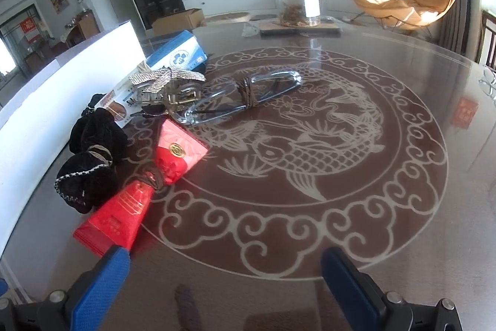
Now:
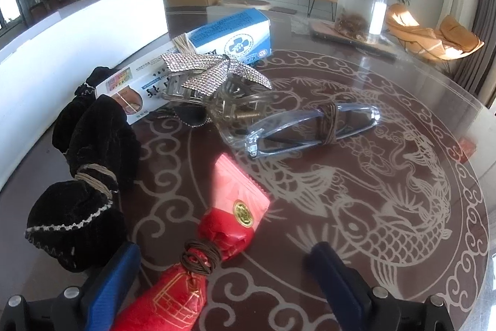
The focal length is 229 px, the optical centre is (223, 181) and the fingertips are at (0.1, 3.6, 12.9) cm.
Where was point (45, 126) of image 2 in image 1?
[64, 143]
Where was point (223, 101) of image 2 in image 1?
[168, 95]
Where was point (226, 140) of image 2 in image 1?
[178, 121]
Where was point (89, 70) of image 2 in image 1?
[89, 99]
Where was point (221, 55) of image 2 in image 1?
[167, 67]
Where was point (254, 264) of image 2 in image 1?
[193, 185]
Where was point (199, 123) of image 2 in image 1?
[159, 114]
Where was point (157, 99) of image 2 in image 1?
[135, 107]
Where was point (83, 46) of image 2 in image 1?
[81, 83]
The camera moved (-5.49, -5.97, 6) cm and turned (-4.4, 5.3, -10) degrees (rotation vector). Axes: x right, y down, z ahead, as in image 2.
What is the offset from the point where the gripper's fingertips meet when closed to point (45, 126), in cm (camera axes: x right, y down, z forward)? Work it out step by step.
In image 1: (64, 143)
Lens distortion: too large to triangulate
Depth by eye ≈ 19.0 cm
Right of the camera ≈ -19.7 cm
Down from the camera ≈ -6.1 cm
From the fingertips = (right, down, depth) − fingertips = (-19.7, -6.1, 19.0) − (0.1, 3.6, 12.9) = (-19.8, -9.7, 6.1) cm
Between the fingers? no
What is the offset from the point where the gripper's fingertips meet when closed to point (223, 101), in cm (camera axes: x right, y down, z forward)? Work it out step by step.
In image 1: (168, 95)
Lens distortion: too large to triangulate
Depth by eye ≈ 13.4 cm
Right of the camera ≈ 0.0 cm
Down from the camera ≈ -4.9 cm
From the fingertips = (right, down, depth) − fingertips = (0.0, -4.9, 13.4) − (0.1, 3.6, 12.9) = (-0.1, -8.5, 0.5) cm
Between the fingers? no
